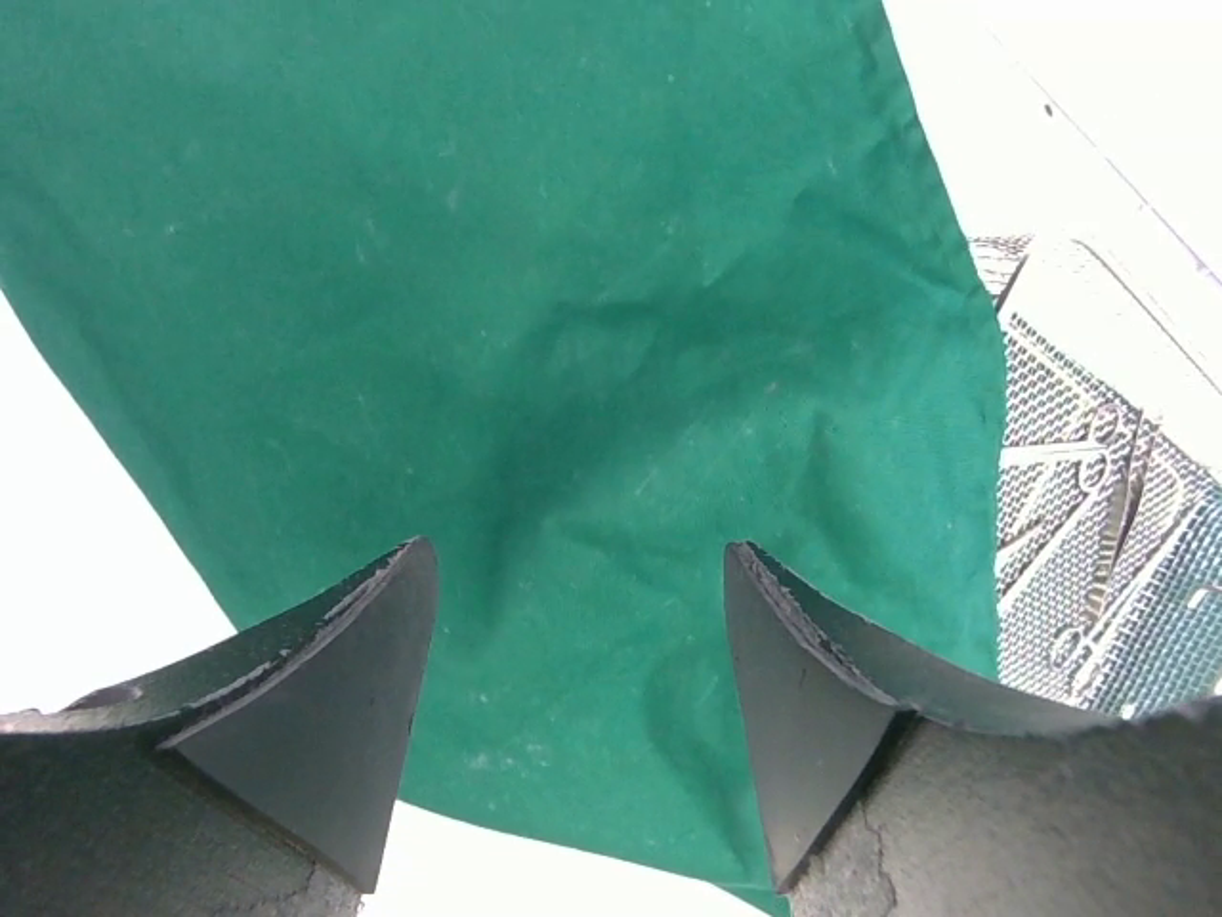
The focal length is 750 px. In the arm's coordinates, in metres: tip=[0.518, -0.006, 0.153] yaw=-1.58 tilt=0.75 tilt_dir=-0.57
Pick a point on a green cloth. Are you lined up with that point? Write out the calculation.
Green cloth: at (583, 295)
Going straight down, the gripper lands at: (431, 425)
Offset right in the image ≈ 0.056 m
Offset up in the image ≈ 0.044 m
Image right, in the arm's axes = (cos(yaw), sin(yaw)) = (cos(-1.58), sin(-1.58)) = (-0.009, -1.000)
Image up, in the arm's axes = (-sin(yaw), cos(yaw)) = (1.000, -0.009)
Move = offset right × image right + offset up × image up = 0.056 × (-0.009, -1.000) + 0.044 × (1.000, -0.009) = (0.043, -0.056) m
Goal = tip + move = (0.518, -0.006) + (0.043, -0.056) = (0.561, -0.062) m
Length of the move = √(0.043² + (-0.056)²) = 0.071 m
Lined up (within 0.02 m)? 0.071 ≥ 0.02, so no
